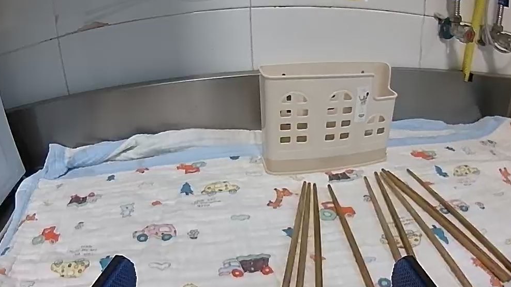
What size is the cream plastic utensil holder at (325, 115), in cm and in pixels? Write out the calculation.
True size: about 15.7 cm
Edge pixels: (327, 62), (331, 170)
Size in the image = sqrt((331 - 327)^2 + (170 - 62)^2) = 108 px
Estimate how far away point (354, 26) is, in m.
0.504
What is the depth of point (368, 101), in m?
0.411
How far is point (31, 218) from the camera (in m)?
0.364
